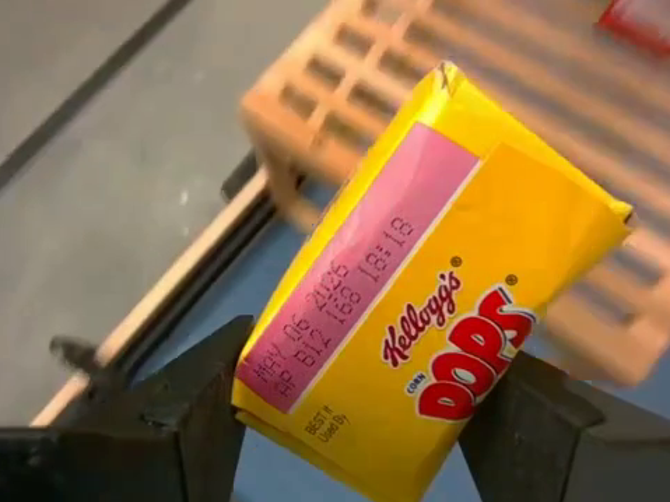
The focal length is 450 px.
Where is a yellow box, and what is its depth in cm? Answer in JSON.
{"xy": [441, 301], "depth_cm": 7.7}
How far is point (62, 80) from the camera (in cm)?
158.9
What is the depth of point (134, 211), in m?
1.41
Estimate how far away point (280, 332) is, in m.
0.08
